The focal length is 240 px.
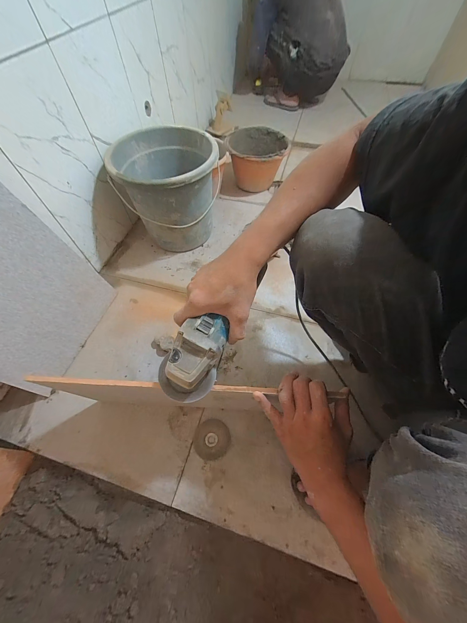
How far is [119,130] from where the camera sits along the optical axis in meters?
0.758

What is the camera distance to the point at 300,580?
44.9 cm

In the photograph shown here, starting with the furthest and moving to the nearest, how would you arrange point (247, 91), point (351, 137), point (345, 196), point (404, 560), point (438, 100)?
point (247, 91) > point (345, 196) > point (351, 137) > point (438, 100) > point (404, 560)

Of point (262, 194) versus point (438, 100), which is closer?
point (438, 100)

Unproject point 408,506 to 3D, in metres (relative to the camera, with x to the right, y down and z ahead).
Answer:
(0.109, 0.121, 0.147)

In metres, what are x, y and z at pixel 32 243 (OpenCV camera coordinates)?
(-0.444, -0.150, 0.523)

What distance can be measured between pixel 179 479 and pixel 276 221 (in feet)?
1.765

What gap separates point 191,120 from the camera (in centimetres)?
122.6

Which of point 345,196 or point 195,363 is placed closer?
point 195,363

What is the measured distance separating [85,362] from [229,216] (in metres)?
0.704

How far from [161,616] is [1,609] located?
29.0cm

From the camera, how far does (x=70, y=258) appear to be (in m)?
0.605

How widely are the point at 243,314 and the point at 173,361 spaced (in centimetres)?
11.2

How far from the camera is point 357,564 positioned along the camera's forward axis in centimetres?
27.3

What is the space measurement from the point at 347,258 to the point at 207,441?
48.0 cm

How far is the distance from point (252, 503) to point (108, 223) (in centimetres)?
89.9

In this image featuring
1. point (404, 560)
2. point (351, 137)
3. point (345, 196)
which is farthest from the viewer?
point (345, 196)

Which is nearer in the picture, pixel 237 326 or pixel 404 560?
pixel 404 560

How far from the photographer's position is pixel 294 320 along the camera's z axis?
69.0 centimetres

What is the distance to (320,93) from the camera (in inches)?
55.45

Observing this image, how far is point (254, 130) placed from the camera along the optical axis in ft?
3.184

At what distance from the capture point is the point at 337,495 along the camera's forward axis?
29.7cm

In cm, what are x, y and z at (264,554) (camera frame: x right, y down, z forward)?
(6.1, 48.2, 47.0)
